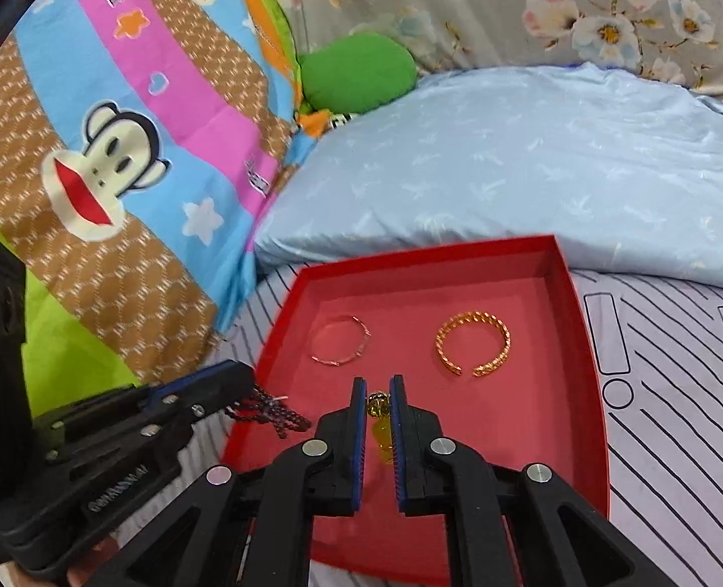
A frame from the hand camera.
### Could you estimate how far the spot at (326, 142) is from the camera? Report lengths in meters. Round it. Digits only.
0.63

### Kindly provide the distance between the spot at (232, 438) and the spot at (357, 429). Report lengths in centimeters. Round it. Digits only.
16

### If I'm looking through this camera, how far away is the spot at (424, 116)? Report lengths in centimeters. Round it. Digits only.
56

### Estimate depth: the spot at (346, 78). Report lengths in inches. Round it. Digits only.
28

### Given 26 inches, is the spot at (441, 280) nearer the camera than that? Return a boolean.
true

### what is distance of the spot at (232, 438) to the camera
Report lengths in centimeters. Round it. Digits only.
20

